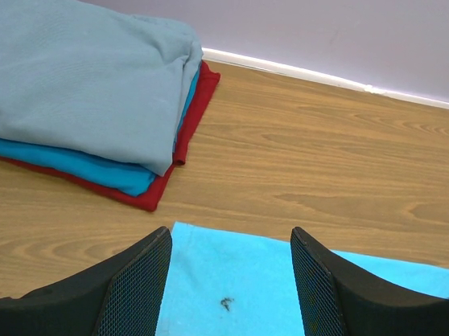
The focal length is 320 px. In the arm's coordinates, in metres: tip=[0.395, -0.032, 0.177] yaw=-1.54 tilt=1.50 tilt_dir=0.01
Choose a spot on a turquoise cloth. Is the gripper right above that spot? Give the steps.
Turquoise cloth: at (130, 178)
Going straight down, the gripper lands at: (190, 318)
Error right in the image ≈ -0.072 m
Error up in the image ≈ 0.119 m
Image right, in the arm's axes = (cos(yaw), sin(yaw)) = (cos(-1.54), sin(-1.54)) = (0.031, -1.000)
Image up, in the arm's axes = (-sin(yaw), cos(yaw)) = (1.000, 0.031)
Move = error right * image right + error up * image up = -0.072 * (0.031, -1.000) + 0.119 * (1.000, 0.031) = (0.117, 0.076) m
Target = tip + move = (0.395, -0.032) + (0.117, 0.076) = (0.512, 0.044) m
Length of the move = sqrt(0.117^2 + 0.076^2) = 0.140 m
Lined up (within 0.02 m)? 0.140 >= 0.02, so no
